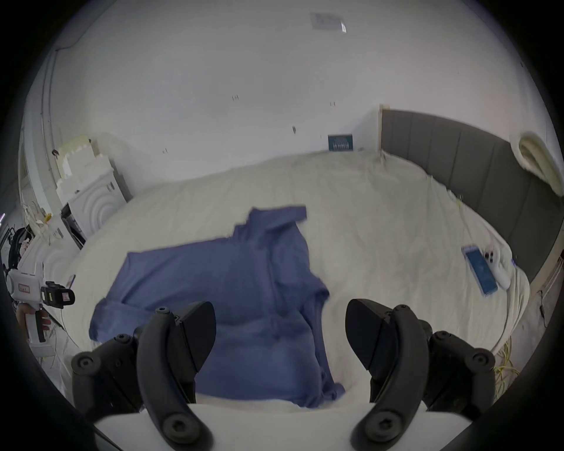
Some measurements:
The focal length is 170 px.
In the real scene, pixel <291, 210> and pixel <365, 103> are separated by 1.011m, point to point.
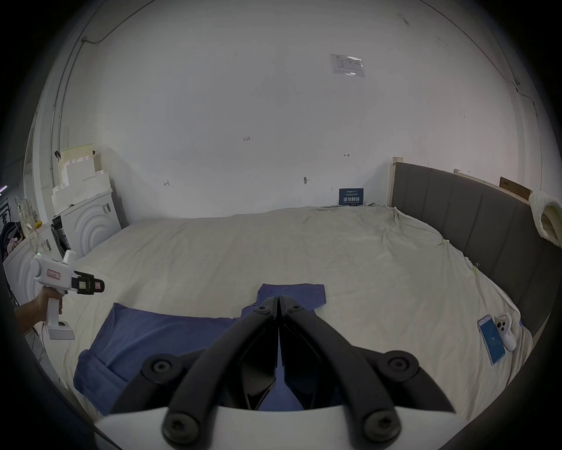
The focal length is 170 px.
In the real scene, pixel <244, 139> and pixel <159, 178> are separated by 0.713m, point to point.
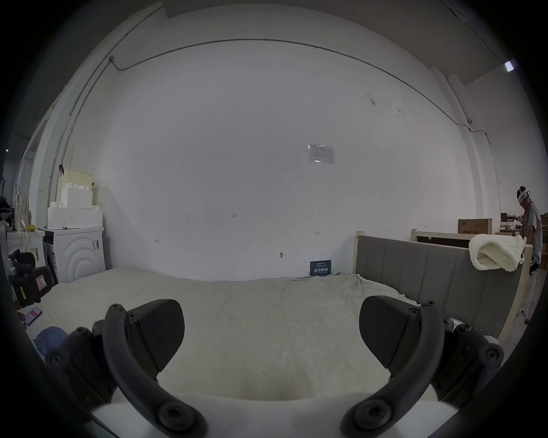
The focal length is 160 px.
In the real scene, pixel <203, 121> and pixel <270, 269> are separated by 1.317m, point to point.
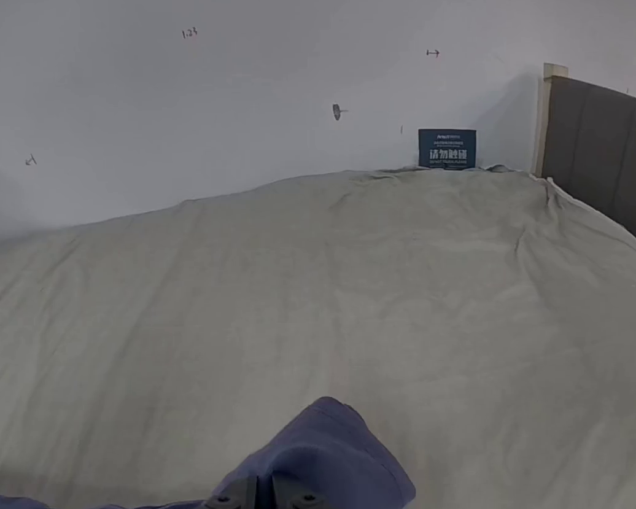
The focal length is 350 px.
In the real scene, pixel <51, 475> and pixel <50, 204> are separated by 1.047m, point to point.
